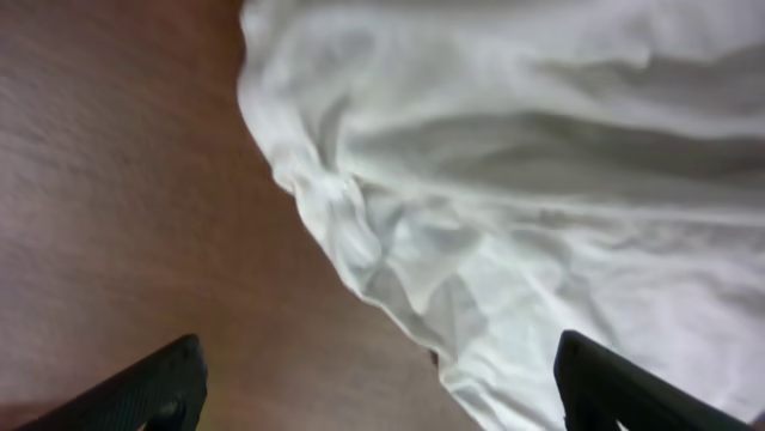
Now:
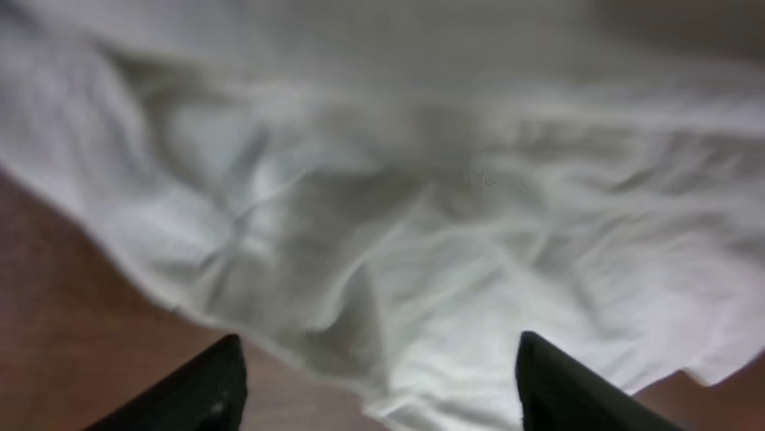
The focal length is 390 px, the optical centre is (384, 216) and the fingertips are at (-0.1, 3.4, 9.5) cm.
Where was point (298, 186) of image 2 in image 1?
[416, 233]
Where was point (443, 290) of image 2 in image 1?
[496, 303]
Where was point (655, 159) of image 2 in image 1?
[640, 231]
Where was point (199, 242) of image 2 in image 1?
[366, 258]
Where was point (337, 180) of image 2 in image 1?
[437, 231]
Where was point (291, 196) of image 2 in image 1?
[412, 239]
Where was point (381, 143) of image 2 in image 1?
[461, 214]
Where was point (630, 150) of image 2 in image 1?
[620, 225]
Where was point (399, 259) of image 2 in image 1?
[468, 279]
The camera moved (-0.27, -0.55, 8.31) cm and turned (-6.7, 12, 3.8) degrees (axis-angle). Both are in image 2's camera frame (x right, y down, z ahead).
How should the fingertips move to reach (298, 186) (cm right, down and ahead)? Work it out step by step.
Same point in image 1: (416, 233)
Lens distortion: small
Without the rotation = (416, 233) rotated by (6.7, -12, -3.8) degrees = (333, 188)
Parallax in x = 333 - 298 = 35 px
Pixels from centre = 333 - 384 = -51 px
Depth = (focal length × move right - pixels from centre × move ahead) / parallax = (390 × (-0.27) - (-51) × 8.31) / 35 = (-105.3 - (-423.81)) / 35 = 318.51 / 35 = 9.1 cm
Right of the camera = (x - centre x) × depth / focal length = (298 - 384) × 9.1 / 390 = -2.0 cm
Down from the camera = (y - centre y) × depth / focal length = (186 - 216) × 9.1 / 390 = -0.7 cm
Offset = (right, down, depth) - fingertips = (-2.0, -0.7, 9.1) - (-0.1, 3.4, 9.5) = (-1.9, -4.1, -0.4) cm
Is that point where the fingertips would close? no
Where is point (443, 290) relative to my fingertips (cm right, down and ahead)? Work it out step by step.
Same point in image 1: (496, 303)
Lens distortion: small
Without the rotation = (496, 303) rotated by (6.7, -12, -3.8) degrees = (414, 249)
Parallax in y = 249 - 290 = -41 px
Pixels from centre = 249 - 216 = 33 px
Depth = (focal length × move down - pixels from centre × move ahead) / parallax = (390 × (-0.55) - 33 × 8.31) / (-41) = (-214.5 - 274.23) / (-41) = -488.73 / (-41) = 11.9 cm
Right of the camera = (x - centre x) × depth / focal length = (443 - 384) × 11.9 / 390 = 1.8 cm
Down from the camera = (y - centre y) × depth / focal length = (290 - 216) × 11.9 / 390 = 2.3 cm
Offset = (right, down, depth) - fingertips = (1.8, 2.3, 11.9) - (-0.1, 3.4, 9.5) = (1.9, -1.1, 2.4) cm
Is that point where the fingertips would close? no
